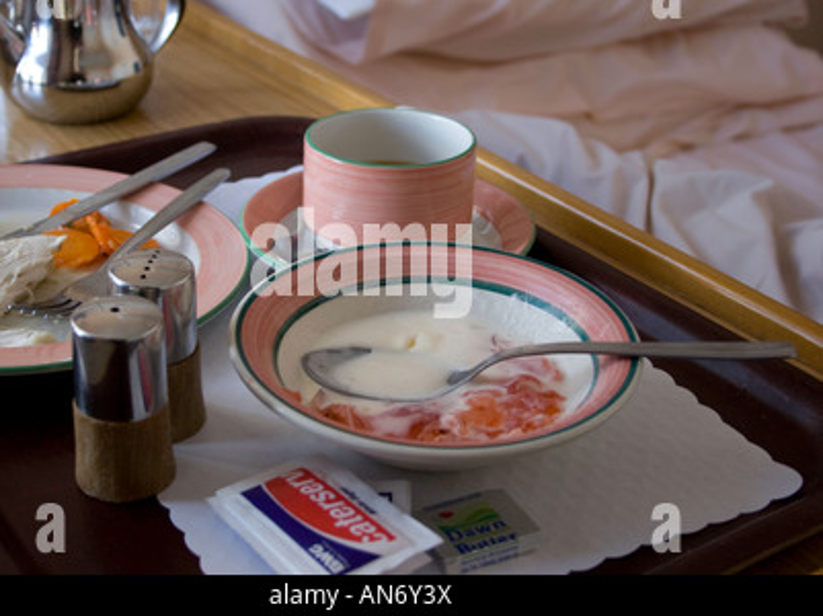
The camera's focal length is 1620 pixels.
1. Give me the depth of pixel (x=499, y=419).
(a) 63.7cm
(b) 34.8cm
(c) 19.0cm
a
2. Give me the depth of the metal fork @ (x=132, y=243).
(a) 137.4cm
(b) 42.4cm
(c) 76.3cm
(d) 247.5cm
c
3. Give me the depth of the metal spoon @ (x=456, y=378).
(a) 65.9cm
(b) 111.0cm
a
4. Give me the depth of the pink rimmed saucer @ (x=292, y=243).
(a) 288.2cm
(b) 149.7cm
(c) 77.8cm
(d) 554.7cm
c
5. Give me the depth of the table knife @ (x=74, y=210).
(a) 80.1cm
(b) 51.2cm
a
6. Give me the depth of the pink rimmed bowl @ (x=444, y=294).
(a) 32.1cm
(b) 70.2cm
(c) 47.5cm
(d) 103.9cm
b
